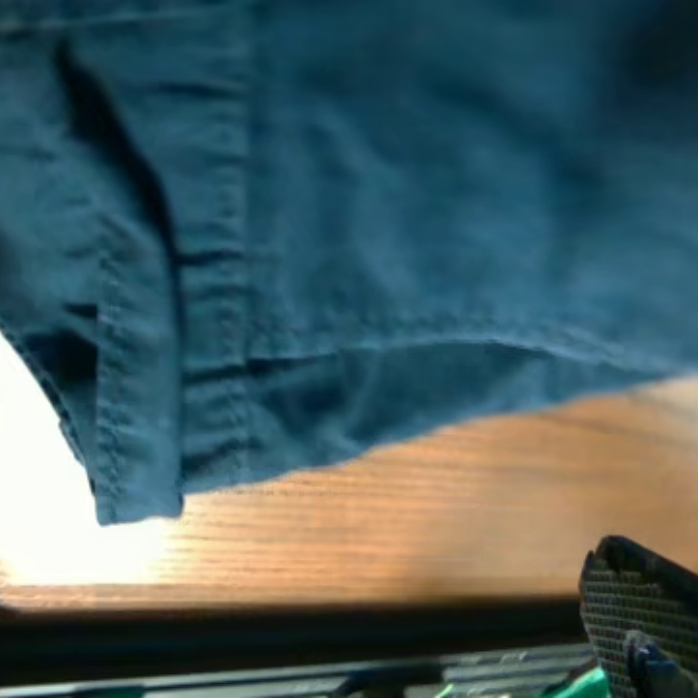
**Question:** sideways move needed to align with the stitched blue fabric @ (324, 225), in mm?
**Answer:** right: 7 millimetres

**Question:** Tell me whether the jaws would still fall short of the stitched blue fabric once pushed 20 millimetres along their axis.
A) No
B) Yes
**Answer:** B) Yes

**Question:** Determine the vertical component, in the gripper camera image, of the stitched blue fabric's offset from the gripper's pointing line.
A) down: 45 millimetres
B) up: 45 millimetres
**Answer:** B) up: 45 millimetres

